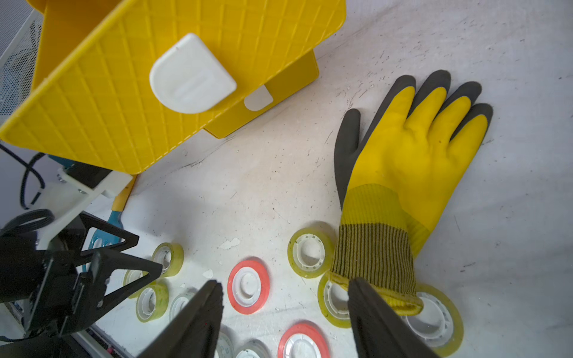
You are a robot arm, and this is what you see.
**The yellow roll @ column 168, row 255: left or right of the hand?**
left

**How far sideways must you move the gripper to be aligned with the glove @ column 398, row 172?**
right by 10.8cm

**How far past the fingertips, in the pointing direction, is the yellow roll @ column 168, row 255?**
~15.4cm

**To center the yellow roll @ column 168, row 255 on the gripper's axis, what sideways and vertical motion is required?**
left by 17.3cm, down by 14.7cm

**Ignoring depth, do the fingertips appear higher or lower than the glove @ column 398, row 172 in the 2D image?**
lower

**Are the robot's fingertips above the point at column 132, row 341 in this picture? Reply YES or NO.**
YES

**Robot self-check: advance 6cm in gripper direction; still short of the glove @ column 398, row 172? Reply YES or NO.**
YES

